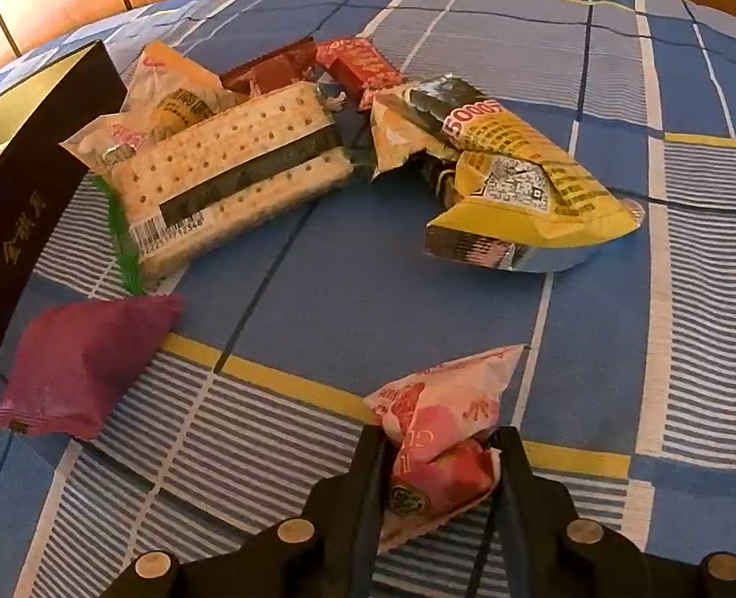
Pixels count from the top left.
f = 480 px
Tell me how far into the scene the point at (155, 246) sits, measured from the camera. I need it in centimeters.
Looks like 16.5 centimeters.
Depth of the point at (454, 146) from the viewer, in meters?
I'd say 0.161 meters.
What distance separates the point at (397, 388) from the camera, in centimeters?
Looks like 11.2 centimeters.
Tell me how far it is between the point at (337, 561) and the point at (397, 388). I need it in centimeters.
4.9 centimeters or so.
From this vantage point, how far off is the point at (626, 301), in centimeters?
It's 13.7 centimeters away.
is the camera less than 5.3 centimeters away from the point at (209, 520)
no
